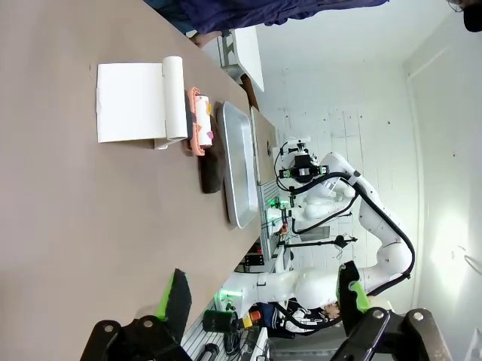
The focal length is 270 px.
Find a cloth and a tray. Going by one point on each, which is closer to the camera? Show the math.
Cloth: at (209, 15), depth: about 56.6 cm
Tray: at (239, 178), depth: about 88.1 cm
Depths: 56.6 < 88.1
Closer to the camera: cloth
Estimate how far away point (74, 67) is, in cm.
25.2
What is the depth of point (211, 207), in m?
0.628
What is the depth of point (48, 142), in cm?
22.1
